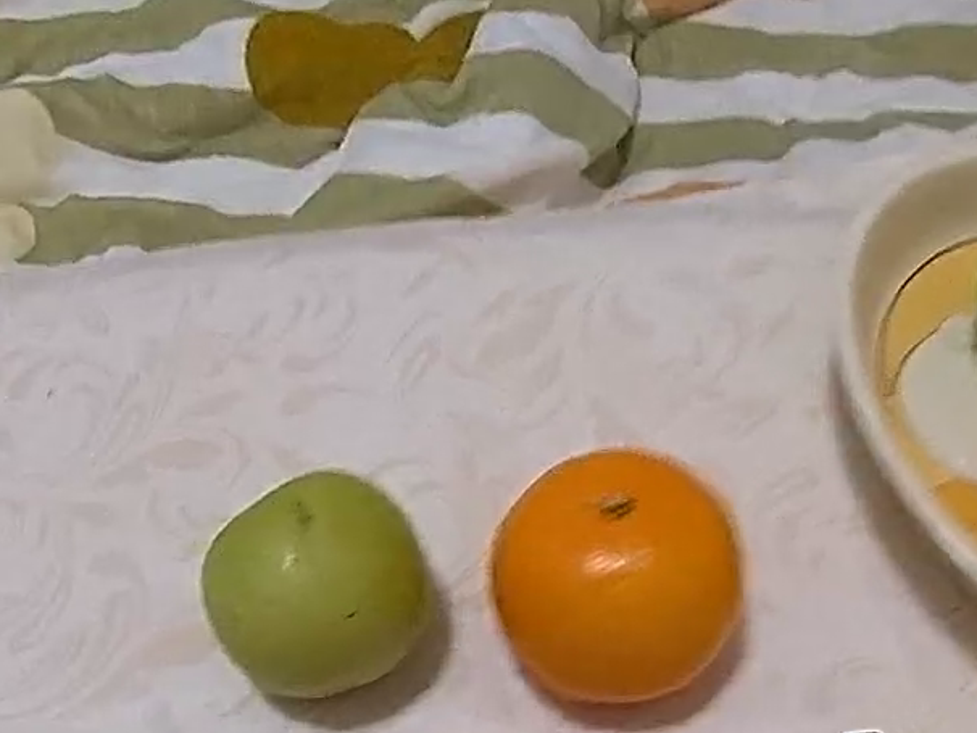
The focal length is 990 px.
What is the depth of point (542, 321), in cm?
30.2
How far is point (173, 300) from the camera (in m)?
0.331
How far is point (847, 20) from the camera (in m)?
0.703
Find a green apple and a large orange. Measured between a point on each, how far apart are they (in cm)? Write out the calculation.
Green apple: pixel (315, 583), depth ≈ 21.1 cm
Large orange: pixel (619, 554), depth ≈ 20.1 cm
Gap in the image plane ≈ 6.4 cm
Depth gap = 21.1 - 20.1 = 1.0 cm
Total distance = √(gap in the image plane² + depth gap²) = √(6.4² + 1.0²) = 6.5 cm
